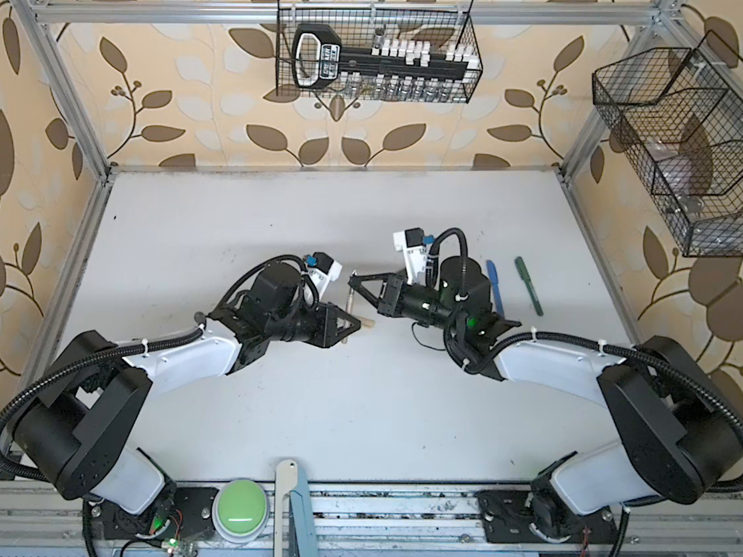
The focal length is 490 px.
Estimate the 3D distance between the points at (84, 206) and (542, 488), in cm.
109.9
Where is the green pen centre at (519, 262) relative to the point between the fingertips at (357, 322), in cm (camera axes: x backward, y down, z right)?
-20.9, -8.4, 36.9
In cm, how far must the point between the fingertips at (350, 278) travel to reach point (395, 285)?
10.9
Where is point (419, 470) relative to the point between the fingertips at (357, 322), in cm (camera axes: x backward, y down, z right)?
3.3, 23.7, 9.8
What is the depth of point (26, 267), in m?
0.952
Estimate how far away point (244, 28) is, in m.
0.976
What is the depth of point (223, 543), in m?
0.726
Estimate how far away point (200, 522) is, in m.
0.739
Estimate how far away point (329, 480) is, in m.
0.791
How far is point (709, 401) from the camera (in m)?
0.424
